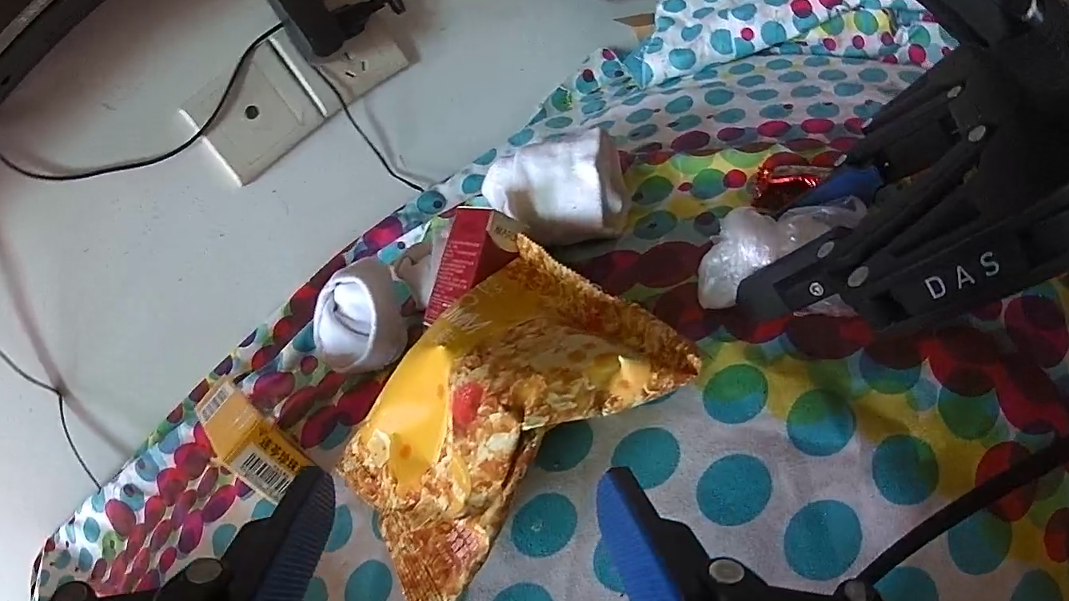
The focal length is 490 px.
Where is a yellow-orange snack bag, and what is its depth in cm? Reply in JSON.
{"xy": [536, 348], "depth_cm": 15.8}
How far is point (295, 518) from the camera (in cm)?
8.9
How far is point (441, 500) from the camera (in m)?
0.173
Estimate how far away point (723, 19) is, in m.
0.307
